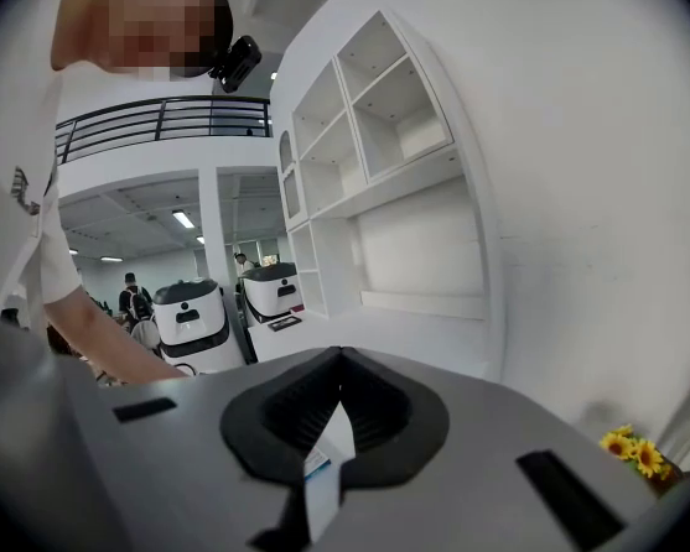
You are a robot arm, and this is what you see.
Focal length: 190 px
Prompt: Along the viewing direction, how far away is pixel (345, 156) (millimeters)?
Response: 877 millimeters

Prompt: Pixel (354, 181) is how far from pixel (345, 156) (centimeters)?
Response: 14.8 centimeters

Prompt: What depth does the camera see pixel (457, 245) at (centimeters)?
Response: 61.5 centimeters

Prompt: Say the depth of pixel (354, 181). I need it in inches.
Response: 35.8 inches

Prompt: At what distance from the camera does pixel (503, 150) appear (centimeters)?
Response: 38.8 centimeters

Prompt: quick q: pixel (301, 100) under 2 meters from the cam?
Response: Yes

